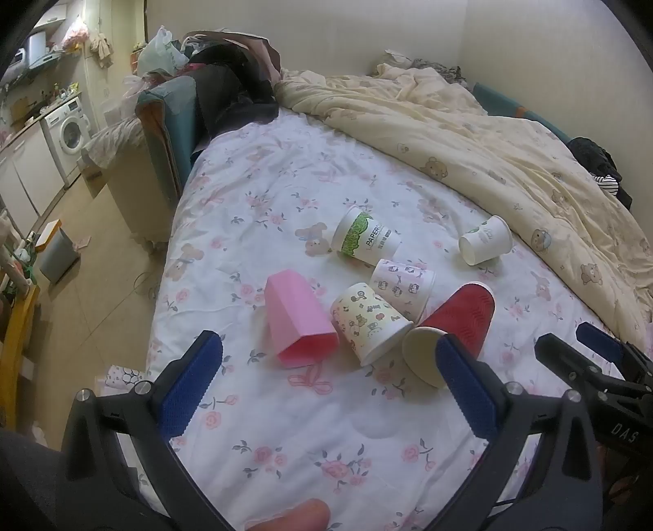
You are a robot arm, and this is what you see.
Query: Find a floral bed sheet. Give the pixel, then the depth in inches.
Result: (286, 192), 17 inches
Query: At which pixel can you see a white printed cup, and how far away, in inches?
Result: (402, 286), 11 inches
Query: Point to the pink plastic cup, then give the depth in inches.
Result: (296, 323), 9 inches
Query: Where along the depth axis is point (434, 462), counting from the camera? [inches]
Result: 7 inches
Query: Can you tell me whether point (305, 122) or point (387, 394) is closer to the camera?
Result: Point (387, 394)
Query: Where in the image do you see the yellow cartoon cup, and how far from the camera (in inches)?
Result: (367, 323), 9 inches
